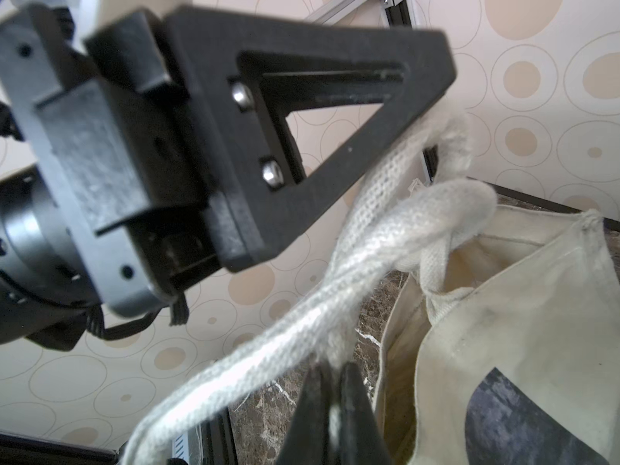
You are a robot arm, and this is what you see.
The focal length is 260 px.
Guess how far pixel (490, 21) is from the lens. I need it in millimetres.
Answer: ~383 millimetres
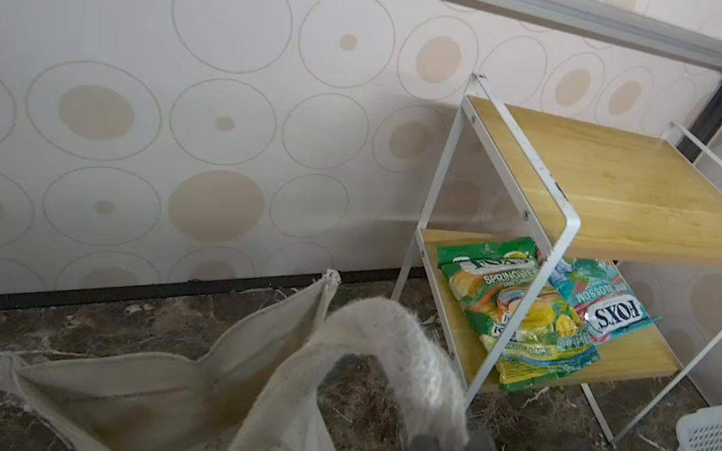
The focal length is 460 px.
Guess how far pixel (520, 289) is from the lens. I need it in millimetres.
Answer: ~464 millimetres
